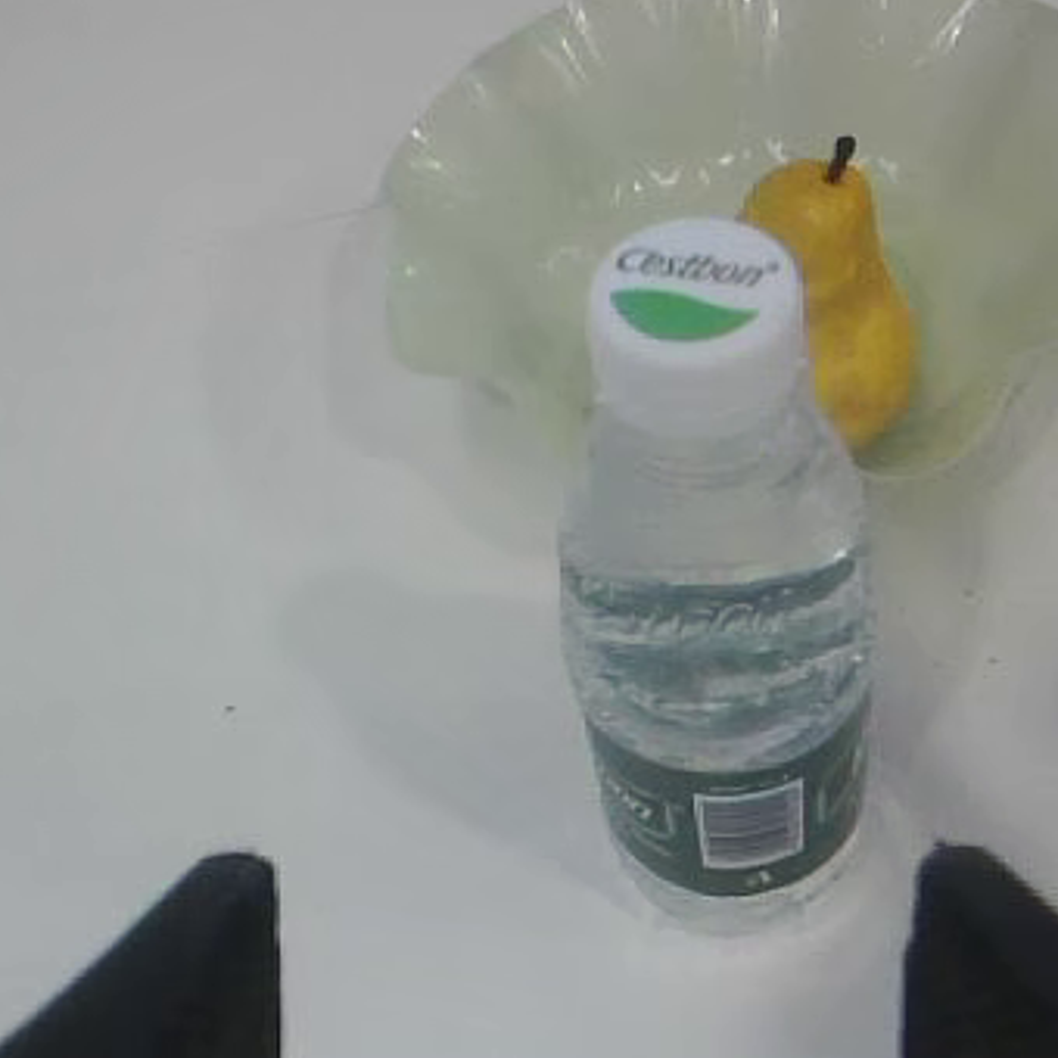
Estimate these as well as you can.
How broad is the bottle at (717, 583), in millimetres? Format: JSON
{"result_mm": 52}
